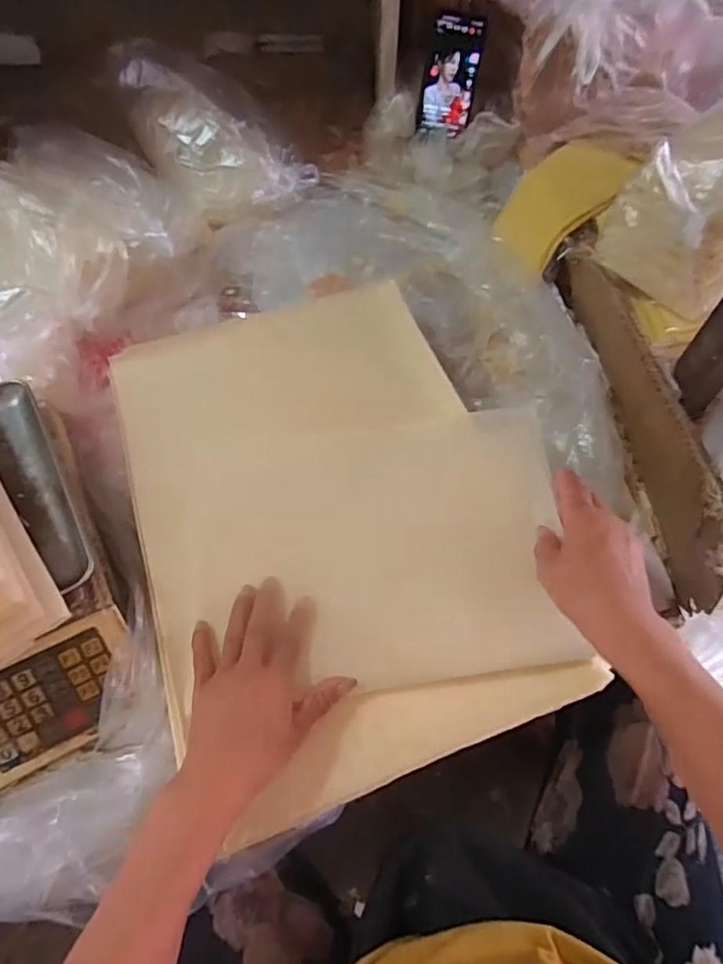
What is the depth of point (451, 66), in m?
0.75
